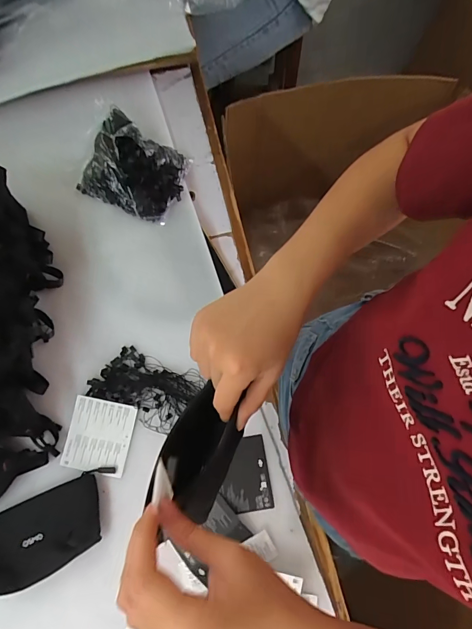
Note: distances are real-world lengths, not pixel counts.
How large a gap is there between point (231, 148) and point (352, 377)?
909mm

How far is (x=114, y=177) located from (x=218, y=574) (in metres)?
0.53

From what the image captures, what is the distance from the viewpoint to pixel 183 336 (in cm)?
55.5

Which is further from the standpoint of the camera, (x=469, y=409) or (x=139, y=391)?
(x=139, y=391)

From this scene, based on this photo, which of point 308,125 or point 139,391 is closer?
point 139,391

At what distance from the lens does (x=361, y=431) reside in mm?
305

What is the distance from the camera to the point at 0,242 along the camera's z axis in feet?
1.59

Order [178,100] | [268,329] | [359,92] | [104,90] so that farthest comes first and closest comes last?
[359,92], [178,100], [104,90], [268,329]

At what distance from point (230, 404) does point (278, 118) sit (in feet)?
2.82

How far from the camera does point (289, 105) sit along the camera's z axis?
0.89 m

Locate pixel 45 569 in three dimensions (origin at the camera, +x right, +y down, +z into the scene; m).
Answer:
(-0.244, 0.327, 0.462)

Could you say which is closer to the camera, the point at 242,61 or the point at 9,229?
the point at 9,229

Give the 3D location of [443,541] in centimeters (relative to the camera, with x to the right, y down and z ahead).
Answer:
(12.8, 14.1, 23.1)

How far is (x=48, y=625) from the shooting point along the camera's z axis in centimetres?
45.8

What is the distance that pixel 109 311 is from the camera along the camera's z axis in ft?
1.84

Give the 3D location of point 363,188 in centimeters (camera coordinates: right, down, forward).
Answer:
(12.0, -11.8, 36.0)

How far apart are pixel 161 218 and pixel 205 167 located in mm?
126

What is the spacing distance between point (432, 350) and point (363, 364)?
7.7 centimetres

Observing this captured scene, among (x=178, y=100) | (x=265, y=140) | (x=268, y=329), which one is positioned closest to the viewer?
(x=268, y=329)

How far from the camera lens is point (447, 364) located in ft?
0.72

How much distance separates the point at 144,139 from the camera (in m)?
0.57

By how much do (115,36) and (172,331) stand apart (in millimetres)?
548

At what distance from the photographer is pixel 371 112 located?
1008mm
